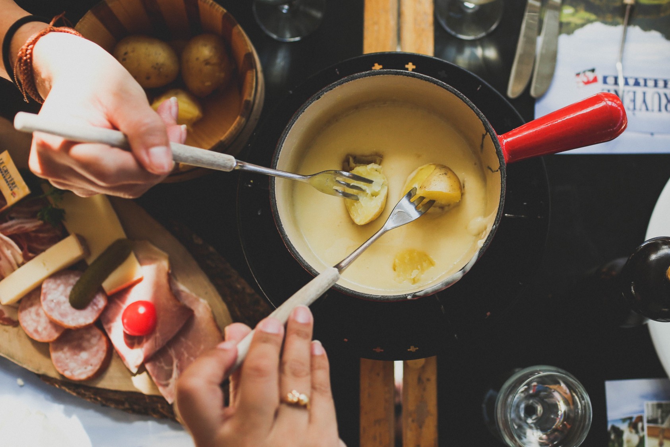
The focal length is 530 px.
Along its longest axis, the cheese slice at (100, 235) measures 4.5 inches.
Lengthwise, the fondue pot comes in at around 11.7 inches.
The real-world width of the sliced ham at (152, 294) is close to 3.3 inches.
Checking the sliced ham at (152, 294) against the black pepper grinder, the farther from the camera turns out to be the sliced ham.
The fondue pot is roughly 6.9 inches across.
